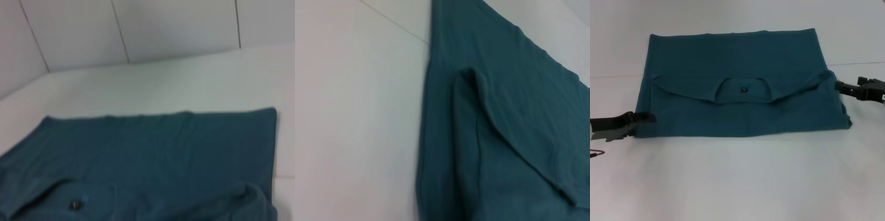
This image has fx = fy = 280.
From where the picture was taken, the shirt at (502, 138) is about thirty centimetres away.
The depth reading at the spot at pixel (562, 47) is sixty-five centimetres.
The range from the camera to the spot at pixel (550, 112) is forty-four centimetres.
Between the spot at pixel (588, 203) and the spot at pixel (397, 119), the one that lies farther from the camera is the spot at pixel (588, 203).
